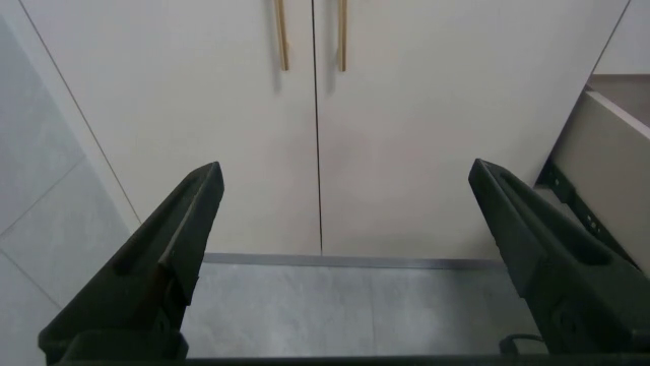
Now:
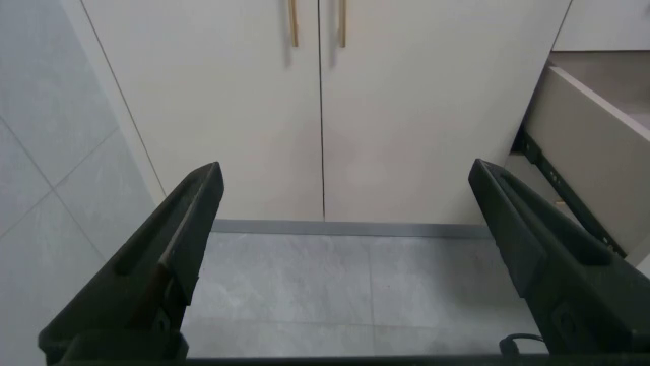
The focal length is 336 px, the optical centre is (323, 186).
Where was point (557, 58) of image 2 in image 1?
[595, 82]
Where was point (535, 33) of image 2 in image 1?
[572, 53]
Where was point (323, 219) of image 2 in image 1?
[320, 252]
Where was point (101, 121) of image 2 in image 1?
[60, 154]
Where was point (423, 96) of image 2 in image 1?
[436, 124]
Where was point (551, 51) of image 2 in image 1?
[589, 74]
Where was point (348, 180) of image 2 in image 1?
[349, 214]
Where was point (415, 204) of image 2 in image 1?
[424, 240]
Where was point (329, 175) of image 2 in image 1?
[327, 209]
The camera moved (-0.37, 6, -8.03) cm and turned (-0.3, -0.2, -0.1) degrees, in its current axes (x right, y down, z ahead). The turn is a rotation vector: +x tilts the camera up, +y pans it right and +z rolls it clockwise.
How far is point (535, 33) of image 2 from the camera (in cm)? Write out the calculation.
In image 1: (572, 53)
Lens distortion: small
Corrected for the turn = (572, 53) rotated by (0.3, 0.2, 0.1) degrees = (575, 51)
Parallax in x = 575 - 535 = 40 px
Pixels from centre = 575 - 323 = 252 px
Depth = (focal length * move right - pixels from centre * move ahead) / parallax = (336 * (-0.37) - 252 * (-8.03)) / 40 = (-124.32 - (-2023.56)) / 40 = 1899.24 / 40 = 47.5 cm
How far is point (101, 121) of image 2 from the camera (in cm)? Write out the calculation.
In image 1: (60, 154)
Lens distortion: small
Corrected for the turn = (60, 154) rotated by (0.3, 0.2, 0.1) degrees = (62, 152)
Parallax in x = 62 - 101 = -39 px
Pixels from centre = 62 - 323 = -261 px
Depth = (focal length * move right - pixels from centre * move ahead) / parallax = (336 * (-0.37) - (-261) * (-8.03)) / (-39) = (-124.32 - 2095.83) / (-39) = -2220.15 / (-39) = 56.9 cm
